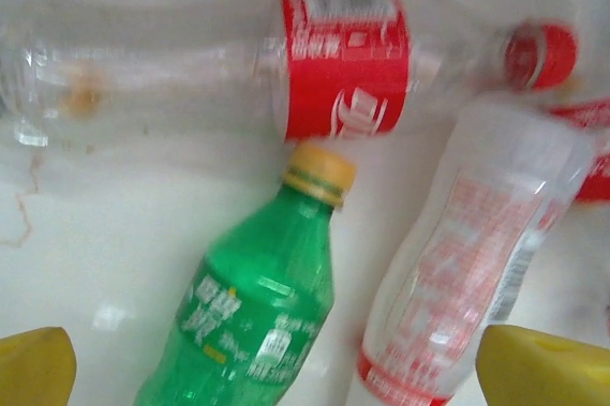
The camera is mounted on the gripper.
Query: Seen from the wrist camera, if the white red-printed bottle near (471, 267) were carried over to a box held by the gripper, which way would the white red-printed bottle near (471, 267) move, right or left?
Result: left
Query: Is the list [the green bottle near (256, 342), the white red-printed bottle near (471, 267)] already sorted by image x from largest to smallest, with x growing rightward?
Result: no
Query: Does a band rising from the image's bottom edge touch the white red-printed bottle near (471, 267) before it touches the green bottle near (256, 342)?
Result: no
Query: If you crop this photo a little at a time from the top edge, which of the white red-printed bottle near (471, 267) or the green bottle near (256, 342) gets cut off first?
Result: the white red-printed bottle
